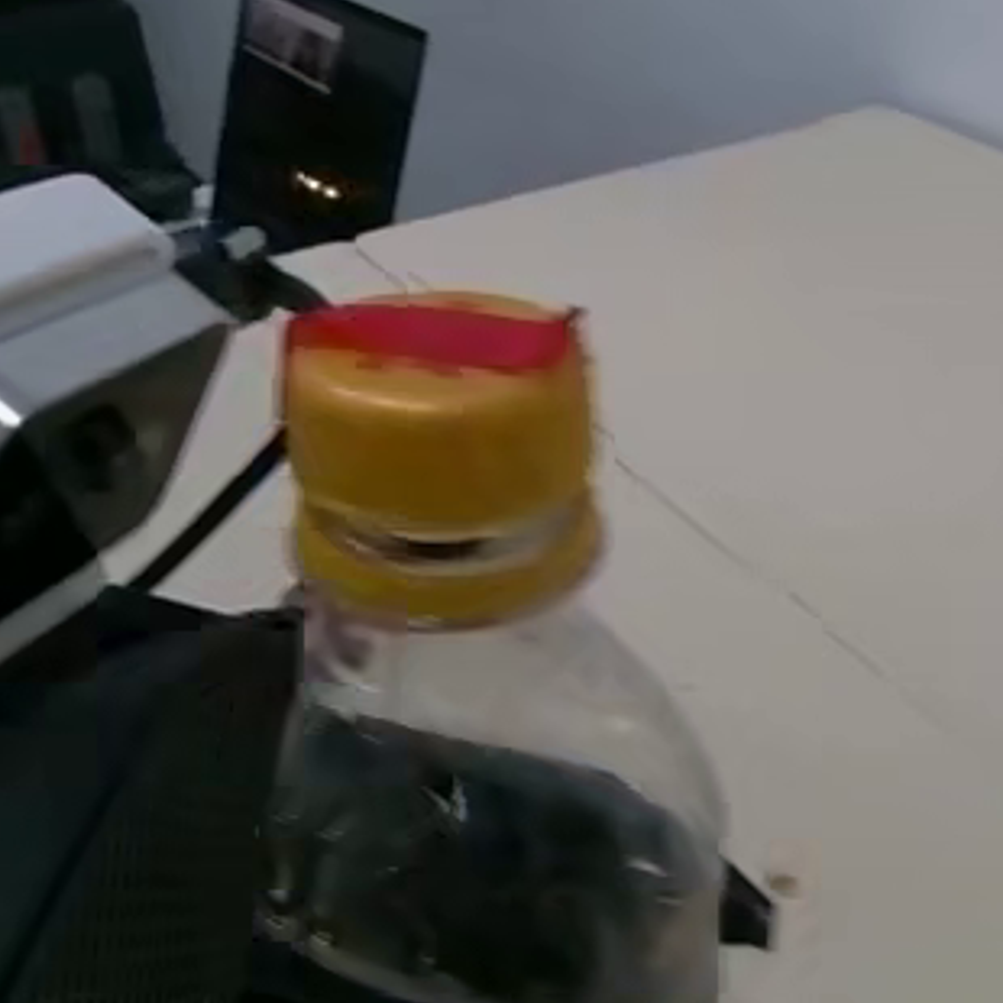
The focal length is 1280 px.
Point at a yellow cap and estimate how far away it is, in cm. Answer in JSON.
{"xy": [438, 412], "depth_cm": 10.8}
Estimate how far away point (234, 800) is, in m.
0.087
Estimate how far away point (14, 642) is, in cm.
17.4
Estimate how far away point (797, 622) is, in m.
0.414
